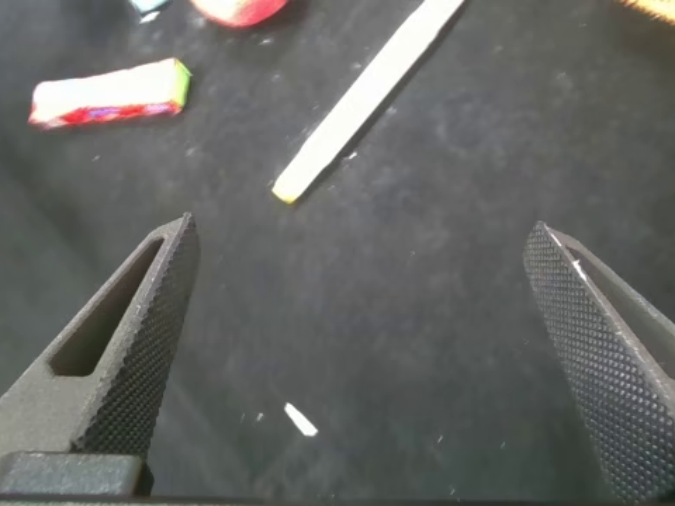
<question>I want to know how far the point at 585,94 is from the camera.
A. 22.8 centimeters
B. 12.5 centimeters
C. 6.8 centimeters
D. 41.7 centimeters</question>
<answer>A</answer>
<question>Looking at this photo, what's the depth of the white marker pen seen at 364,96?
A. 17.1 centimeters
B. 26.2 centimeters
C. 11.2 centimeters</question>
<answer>B</answer>
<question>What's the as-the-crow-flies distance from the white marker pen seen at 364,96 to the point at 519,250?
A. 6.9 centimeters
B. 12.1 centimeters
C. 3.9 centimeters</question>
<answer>B</answer>
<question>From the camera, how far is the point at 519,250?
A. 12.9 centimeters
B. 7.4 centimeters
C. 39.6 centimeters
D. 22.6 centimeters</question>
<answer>D</answer>
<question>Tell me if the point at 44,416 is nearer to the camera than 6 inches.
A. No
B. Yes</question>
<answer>B</answer>
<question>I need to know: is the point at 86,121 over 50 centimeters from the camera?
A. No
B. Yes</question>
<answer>A</answer>
